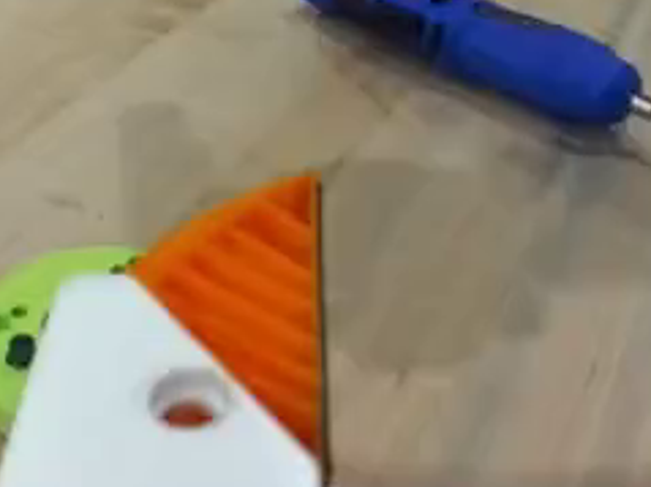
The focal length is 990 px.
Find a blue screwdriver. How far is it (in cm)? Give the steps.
Position in the image: (472, 50)
Endpoints: (461, 81), (493, 2)
Apparent size = √((493 − 461)² + (81 − 2)²) = 85 px
True size ≈ 4.5 cm
Distance from the camera = focal length × true size ÷ apparent size = 990 × 4.5 ÷ 85 = 52.4 cm
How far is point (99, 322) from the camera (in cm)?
12.0
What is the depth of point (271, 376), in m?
0.115
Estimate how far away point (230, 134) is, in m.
0.488
